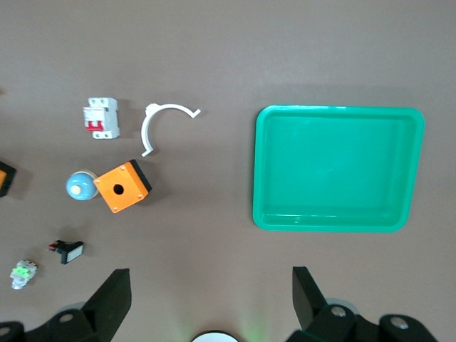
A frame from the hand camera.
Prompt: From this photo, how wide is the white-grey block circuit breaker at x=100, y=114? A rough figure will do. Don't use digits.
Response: six centimetres

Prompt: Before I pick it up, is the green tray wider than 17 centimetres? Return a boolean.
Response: true

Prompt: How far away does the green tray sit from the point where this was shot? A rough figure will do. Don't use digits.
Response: fifty-eight centimetres

